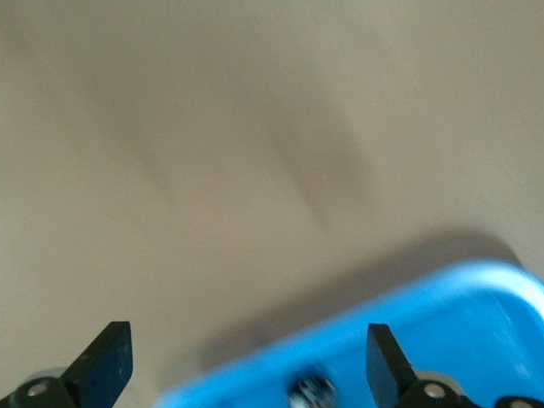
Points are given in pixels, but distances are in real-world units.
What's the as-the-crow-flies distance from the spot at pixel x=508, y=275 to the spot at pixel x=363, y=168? 9.3cm
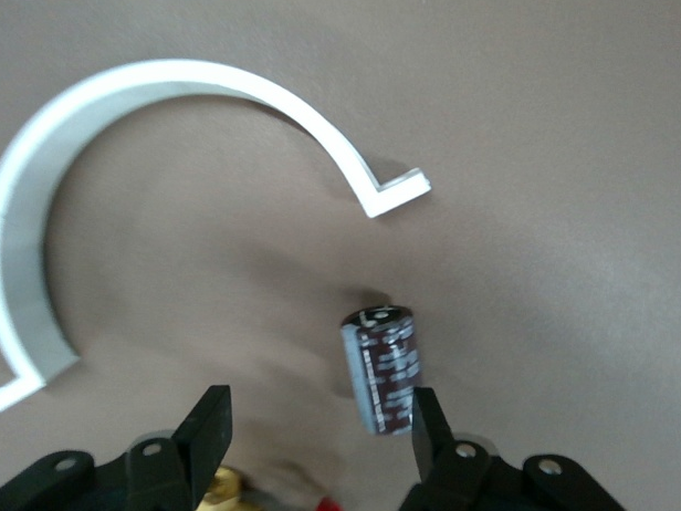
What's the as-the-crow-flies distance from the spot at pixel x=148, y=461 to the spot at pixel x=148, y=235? 10.7cm
